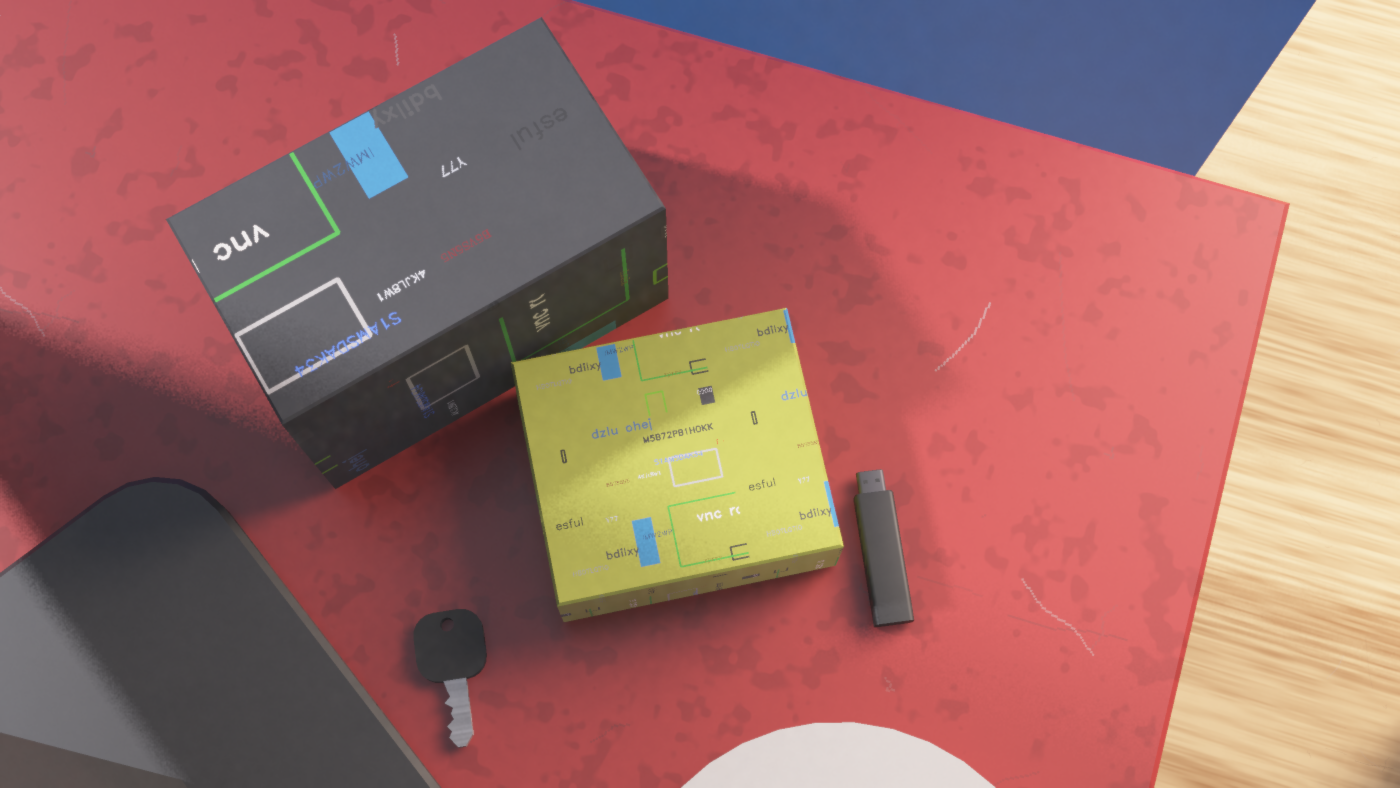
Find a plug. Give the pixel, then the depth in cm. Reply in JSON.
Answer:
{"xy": [882, 551], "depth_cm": 52.7}

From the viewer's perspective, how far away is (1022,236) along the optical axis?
1.840ft

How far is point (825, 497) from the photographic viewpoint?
1.663 feet

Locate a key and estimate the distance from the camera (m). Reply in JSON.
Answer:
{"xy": [452, 662], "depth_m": 0.519}

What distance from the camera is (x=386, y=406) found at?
0.497m

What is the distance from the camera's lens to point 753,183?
56.5 cm

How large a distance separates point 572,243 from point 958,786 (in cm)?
17.5

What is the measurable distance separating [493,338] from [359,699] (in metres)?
0.110

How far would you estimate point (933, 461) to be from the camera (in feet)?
1.773

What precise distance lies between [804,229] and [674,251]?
4.1cm

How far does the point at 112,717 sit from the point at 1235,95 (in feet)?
1.681

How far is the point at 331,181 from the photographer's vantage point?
1.585 ft

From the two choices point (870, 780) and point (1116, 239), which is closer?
point (870, 780)

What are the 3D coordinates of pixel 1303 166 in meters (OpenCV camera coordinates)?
(0.434, -0.163, 1.287)

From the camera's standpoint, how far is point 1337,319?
49.41 inches

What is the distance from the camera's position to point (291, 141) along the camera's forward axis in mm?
568

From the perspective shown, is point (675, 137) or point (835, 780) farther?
point (675, 137)

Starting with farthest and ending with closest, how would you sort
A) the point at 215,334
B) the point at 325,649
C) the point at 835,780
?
the point at 215,334
the point at 325,649
the point at 835,780

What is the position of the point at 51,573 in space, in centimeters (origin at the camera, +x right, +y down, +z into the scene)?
(-18.8, 5.2, 51.9)
